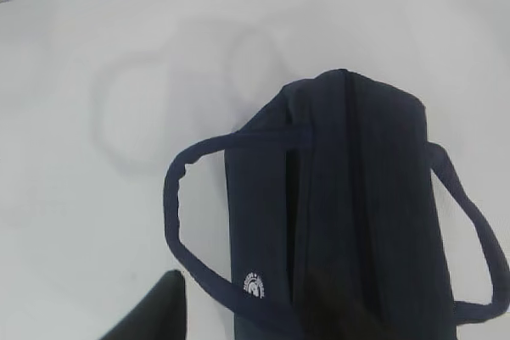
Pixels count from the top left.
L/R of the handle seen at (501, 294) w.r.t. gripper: Right.
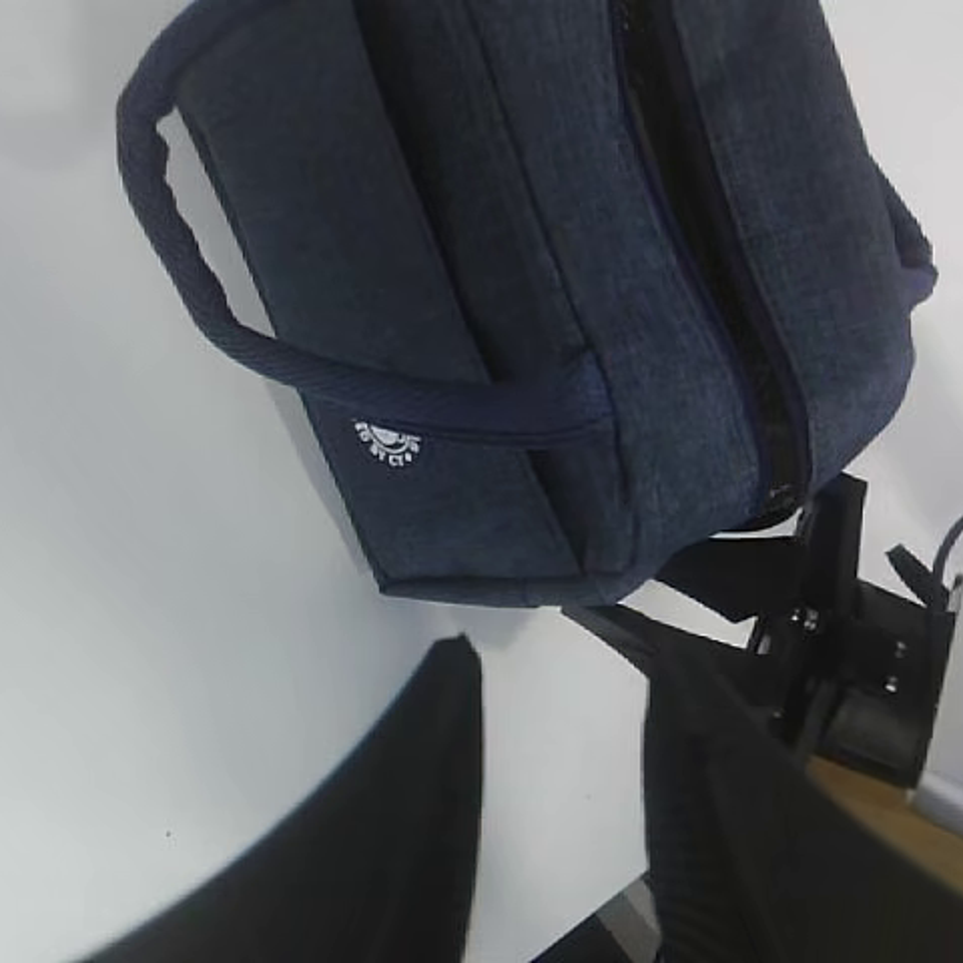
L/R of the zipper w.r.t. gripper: Right.
